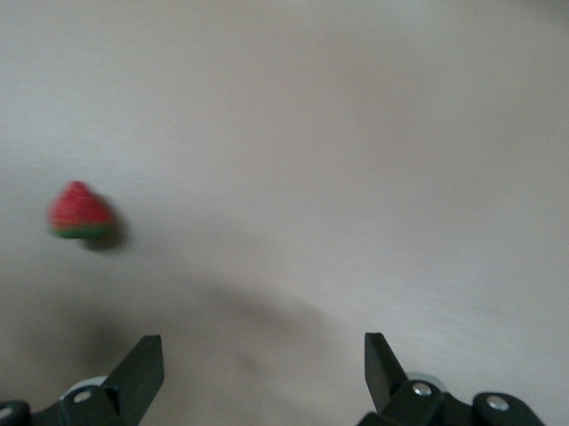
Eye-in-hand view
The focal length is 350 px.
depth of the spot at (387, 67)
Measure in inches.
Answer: I'd estimate 9.7in.
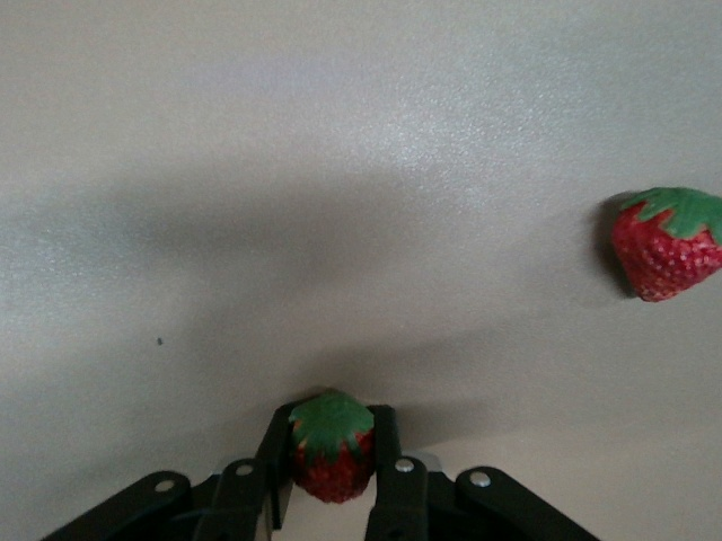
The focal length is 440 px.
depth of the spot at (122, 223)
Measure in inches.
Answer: I'd estimate 5.5in.
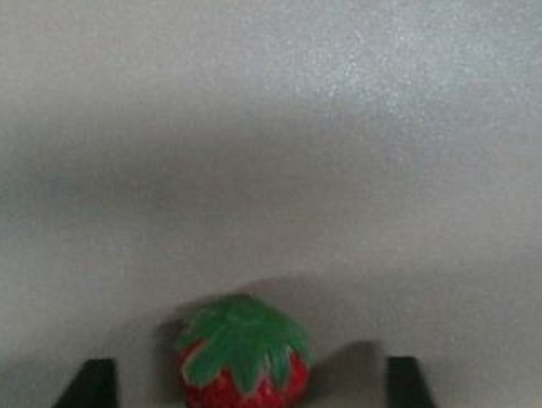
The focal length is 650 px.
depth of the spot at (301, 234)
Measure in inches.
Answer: I'd estimate 6.5in.
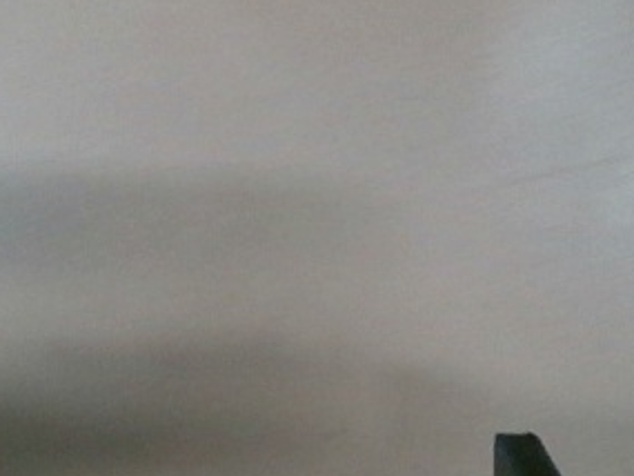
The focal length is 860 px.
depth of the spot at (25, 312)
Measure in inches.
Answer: I'd estimate 11.6in.
